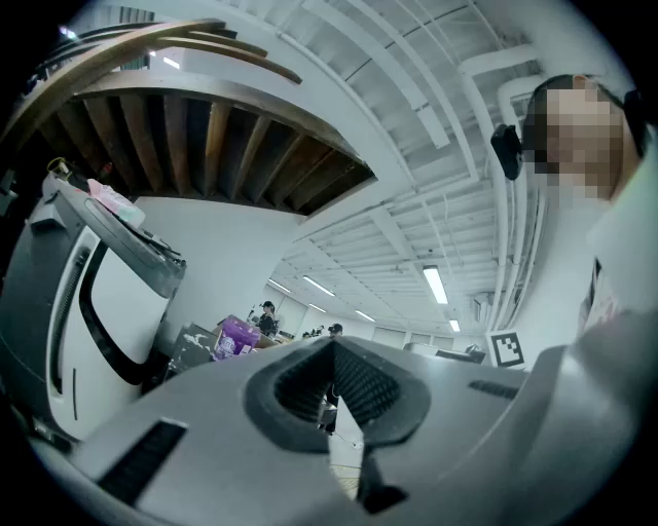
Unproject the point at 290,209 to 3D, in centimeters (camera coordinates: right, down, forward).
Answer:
(-52.1, -69.8, 201.8)

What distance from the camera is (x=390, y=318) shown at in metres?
4.92

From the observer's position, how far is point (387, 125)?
0.99 m

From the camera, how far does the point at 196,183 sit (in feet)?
3.84

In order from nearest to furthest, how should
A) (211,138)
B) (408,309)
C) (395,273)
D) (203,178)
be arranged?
1. (211,138)
2. (203,178)
3. (395,273)
4. (408,309)

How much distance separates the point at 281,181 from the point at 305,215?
2.493 feet

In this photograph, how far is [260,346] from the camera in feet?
4.13

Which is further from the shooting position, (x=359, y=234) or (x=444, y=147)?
(x=359, y=234)

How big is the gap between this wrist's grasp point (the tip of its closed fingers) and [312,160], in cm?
136.6

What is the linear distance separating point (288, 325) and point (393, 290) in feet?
11.96

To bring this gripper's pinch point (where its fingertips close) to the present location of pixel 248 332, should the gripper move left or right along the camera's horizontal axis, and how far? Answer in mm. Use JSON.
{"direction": "left", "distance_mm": 316}

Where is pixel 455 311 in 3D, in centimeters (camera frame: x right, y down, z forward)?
(312.4, 127.2, 308.6)

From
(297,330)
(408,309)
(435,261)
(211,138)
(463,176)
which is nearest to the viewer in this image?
(211,138)

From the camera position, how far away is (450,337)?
393.8 cm

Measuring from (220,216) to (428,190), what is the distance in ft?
6.79

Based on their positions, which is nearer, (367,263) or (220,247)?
(220,247)

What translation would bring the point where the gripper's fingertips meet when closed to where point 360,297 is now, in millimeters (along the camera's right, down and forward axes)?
(928, 1053, 4368)

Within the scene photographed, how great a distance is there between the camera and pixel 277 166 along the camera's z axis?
3.749 ft

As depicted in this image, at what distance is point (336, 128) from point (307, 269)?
11.619ft

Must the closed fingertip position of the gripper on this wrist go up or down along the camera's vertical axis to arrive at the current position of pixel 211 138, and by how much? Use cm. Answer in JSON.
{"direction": "up", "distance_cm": 85.3}

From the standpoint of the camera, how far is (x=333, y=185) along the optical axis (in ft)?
5.50

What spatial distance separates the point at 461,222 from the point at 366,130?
4.618 ft

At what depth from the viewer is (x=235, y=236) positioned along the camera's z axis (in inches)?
64.61

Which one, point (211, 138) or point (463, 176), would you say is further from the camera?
point (463, 176)

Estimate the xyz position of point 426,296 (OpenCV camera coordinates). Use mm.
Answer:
(2145, 799, 3050)

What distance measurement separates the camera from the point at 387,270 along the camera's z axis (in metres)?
2.86

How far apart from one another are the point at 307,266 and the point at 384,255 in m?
2.14
